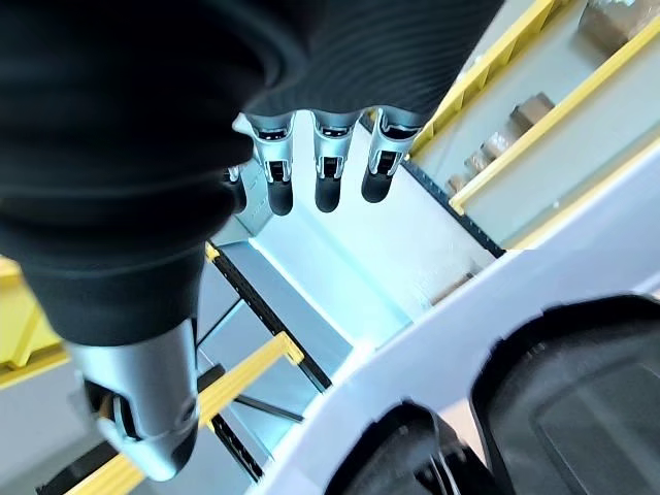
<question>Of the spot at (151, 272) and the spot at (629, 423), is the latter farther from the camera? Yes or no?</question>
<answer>Yes</answer>
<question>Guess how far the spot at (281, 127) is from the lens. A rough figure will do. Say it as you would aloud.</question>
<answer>Five inches</answer>
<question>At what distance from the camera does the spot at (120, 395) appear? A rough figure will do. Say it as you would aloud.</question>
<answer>Three inches</answer>
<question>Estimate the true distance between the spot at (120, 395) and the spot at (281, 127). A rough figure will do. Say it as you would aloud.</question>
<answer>Four inches</answer>
